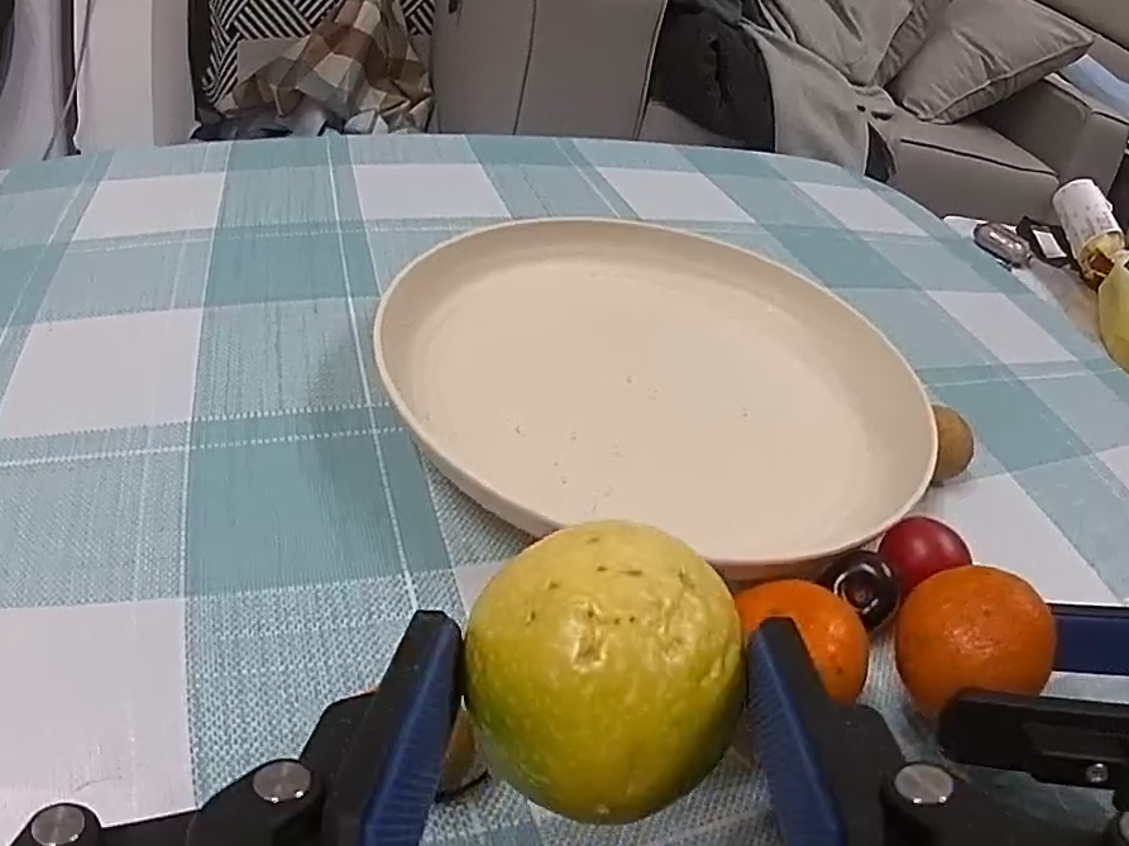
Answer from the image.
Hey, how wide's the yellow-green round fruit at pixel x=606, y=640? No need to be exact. 41 millimetres
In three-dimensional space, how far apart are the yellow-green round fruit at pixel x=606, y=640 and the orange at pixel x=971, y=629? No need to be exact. 102 millimetres
